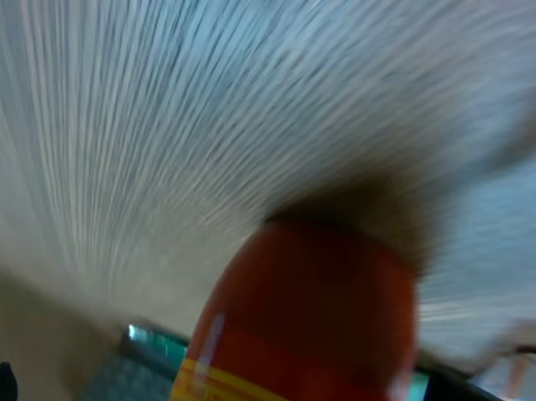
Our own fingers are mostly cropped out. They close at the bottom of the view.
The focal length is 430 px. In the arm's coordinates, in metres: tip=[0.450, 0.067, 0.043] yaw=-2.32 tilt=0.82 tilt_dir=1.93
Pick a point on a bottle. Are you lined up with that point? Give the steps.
Bottle: at (292, 383)
Where the gripper would land if lowered straight down: (272, 273)
Offset right in the image ~ 0.015 m
Offset up in the image ~ -0.003 m
Image right, in the arm's axes = (cos(yaw), sin(yaw)) = (cos(-2.32), sin(-2.32)) = (-0.681, -0.732)
Image up, in the arm's axes = (-sin(yaw), cos(yaw)) = (0.732, -0.681)
Move = offset right * image right + offset up * image up = 0.015 * (-0.681, -0.732) + (-0.003) * (0.732, -0.681) = (-0.012, -0.009) m
Target = tip + move = (0.450, 0.067) + (-0.012, -0.009) = (0.438, 0.058) m
Length of the move = sqrt((-0.012)**2 + (-0.009)**2) = 0.015 m
Lined up (within 0.02 m)? 0.015 < 0.02, so yes
